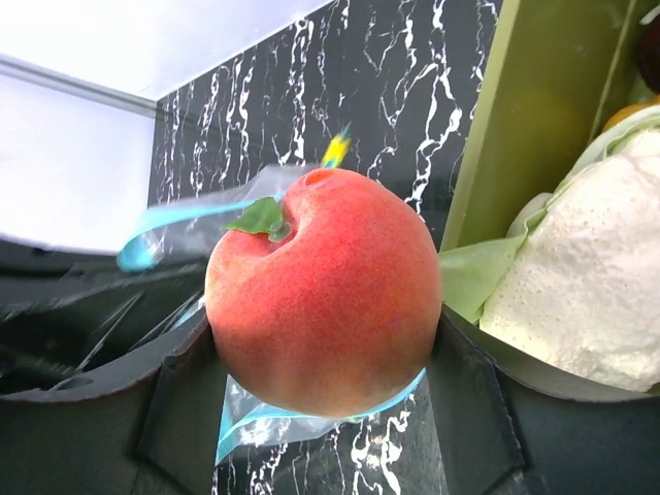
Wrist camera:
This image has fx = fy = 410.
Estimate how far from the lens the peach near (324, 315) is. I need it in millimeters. It's 95 millimeters away.
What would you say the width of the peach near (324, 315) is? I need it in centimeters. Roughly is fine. About 7 centimeters, judging by the image.
